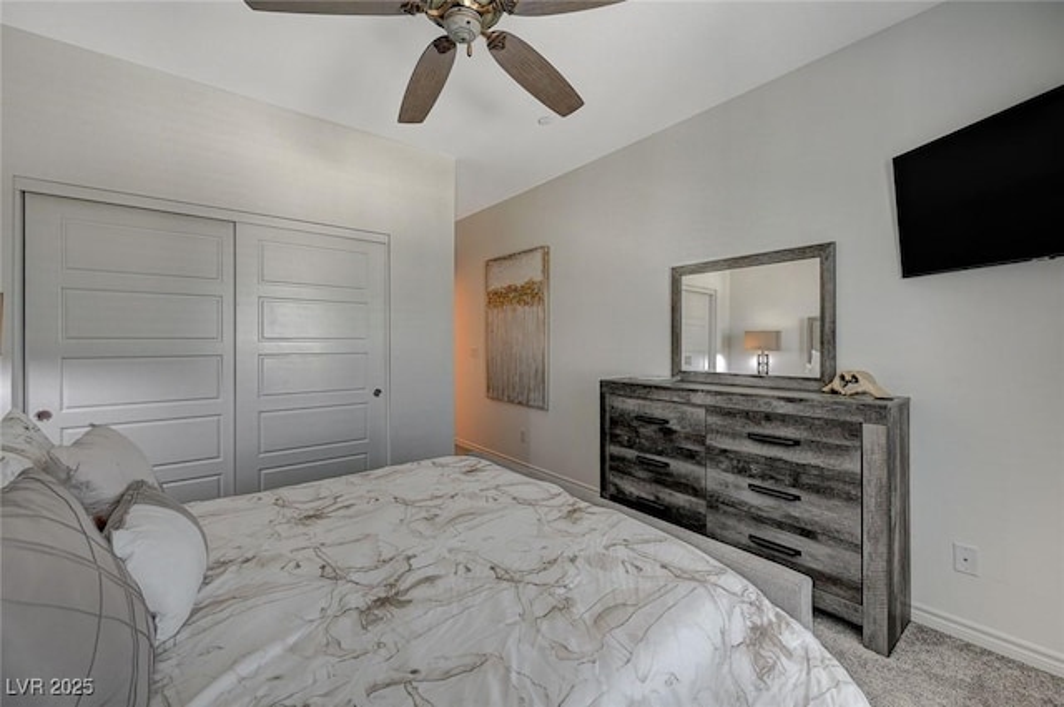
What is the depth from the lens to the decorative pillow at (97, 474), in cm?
114.0
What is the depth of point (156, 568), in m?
0.948
